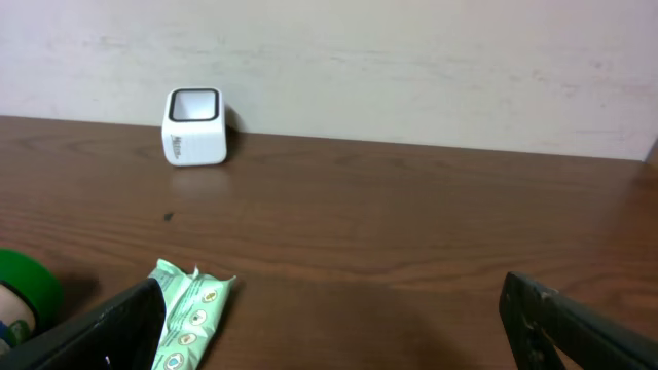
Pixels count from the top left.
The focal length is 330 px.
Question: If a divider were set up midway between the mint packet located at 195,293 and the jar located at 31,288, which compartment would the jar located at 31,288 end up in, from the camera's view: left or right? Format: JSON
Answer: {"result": "left"}

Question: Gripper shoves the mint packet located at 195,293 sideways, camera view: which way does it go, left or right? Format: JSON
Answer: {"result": "left"}

